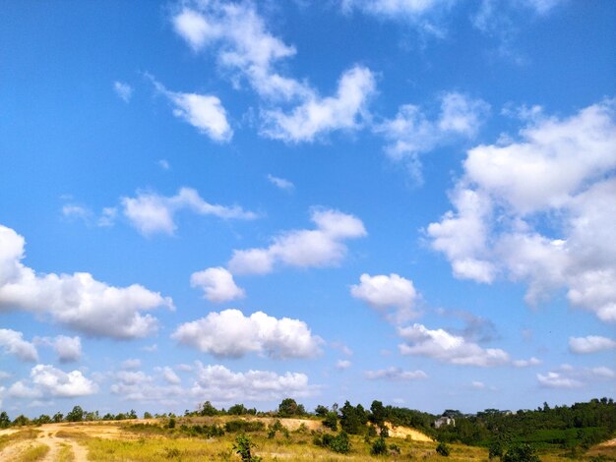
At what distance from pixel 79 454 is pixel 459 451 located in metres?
51.7

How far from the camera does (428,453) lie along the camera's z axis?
6000 centimetres

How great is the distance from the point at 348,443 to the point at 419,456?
8.76m

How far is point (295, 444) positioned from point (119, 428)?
31.9 meters

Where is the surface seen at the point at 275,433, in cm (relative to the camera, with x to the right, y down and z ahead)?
(-525, 3235, 7462)

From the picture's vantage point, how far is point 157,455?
41.5m

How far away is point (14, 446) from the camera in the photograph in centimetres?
5234

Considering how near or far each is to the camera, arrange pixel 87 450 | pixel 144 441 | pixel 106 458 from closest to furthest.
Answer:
pixel 106 458, pixel 87 450, pixel 144 441

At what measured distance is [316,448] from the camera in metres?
57.8

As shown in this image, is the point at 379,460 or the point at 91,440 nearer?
the point at 379,460

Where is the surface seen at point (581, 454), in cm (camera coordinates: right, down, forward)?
(4628, 3794, 7944)

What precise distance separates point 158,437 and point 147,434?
20.1ft

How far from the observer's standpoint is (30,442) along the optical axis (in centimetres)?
5559

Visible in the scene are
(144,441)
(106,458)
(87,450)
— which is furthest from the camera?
(144,441)

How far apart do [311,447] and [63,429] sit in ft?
129

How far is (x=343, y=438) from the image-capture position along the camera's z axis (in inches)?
2276

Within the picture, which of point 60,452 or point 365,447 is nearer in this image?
point 60,452

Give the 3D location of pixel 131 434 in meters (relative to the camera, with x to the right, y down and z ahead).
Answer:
(-25.84, 29.87, 68.56)

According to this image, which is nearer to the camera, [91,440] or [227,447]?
[227,447]

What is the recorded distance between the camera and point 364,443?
65.8m

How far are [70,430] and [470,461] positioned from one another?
56795 mm

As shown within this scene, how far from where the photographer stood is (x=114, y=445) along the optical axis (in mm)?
50562

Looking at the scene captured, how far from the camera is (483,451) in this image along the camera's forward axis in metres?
73.2
